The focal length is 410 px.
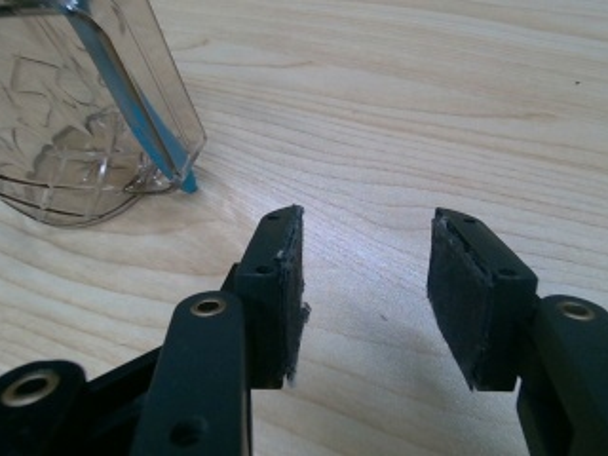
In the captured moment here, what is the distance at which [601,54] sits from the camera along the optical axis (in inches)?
6.87

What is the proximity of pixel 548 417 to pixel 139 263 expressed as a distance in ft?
0.471

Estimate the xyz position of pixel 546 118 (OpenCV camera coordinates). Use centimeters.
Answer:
(10.0, -4.5, 16.2)

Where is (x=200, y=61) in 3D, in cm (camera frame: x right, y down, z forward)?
(-5.4, -8.8, 22.2)

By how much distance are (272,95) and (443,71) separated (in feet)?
0.265

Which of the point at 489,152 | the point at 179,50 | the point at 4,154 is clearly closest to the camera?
the point at 4,154

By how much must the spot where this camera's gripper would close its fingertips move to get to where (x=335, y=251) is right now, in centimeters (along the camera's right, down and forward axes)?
(-0.5, 0.2, 3.8)

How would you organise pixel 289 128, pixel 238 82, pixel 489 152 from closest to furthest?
pixel 489 152
pixel 289 128
pixel 238 82

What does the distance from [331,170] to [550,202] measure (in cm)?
8.3

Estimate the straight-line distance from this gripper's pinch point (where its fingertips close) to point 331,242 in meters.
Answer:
0.041

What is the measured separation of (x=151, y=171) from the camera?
166 millimetres

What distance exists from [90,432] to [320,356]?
0.079 meters

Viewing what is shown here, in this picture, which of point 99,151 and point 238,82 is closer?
point 99,151

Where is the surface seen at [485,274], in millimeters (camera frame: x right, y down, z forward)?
(34, 9, 74)

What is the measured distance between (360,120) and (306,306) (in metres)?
0.087

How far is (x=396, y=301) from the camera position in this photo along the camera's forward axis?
136 mm

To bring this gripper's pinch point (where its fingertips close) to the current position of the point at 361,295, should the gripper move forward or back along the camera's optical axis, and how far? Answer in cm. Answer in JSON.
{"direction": "forward", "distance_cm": 2.8}

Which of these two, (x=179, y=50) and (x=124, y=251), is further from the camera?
(x=179, y=50)

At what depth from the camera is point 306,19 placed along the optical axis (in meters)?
0.225

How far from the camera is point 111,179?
162 millimetres

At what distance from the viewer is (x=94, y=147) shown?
14.7 cm

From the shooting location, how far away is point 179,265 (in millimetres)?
159

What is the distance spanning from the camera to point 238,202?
169mm

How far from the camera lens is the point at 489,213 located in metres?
0.145

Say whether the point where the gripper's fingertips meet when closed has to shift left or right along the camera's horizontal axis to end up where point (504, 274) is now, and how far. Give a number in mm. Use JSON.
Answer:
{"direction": "right", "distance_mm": 19}

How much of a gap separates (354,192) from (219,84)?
98 mm

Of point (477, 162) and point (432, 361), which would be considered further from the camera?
point (477, 162)
